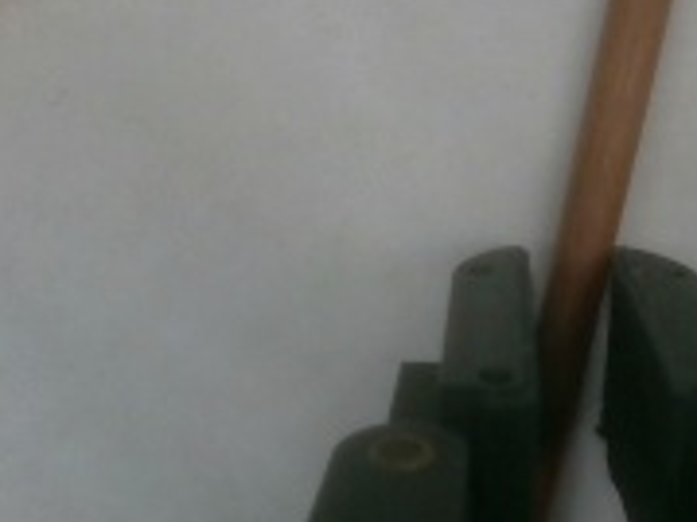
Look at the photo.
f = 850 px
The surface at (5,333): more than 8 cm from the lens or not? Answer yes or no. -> Yes.
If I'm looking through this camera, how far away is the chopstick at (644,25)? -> 10.0 cm.
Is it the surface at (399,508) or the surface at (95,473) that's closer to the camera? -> The surface at (399,508).
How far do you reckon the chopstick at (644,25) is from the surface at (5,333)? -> 9.3 cm.
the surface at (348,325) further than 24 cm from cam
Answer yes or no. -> No.
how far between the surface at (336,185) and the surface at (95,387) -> 4.2 cm.
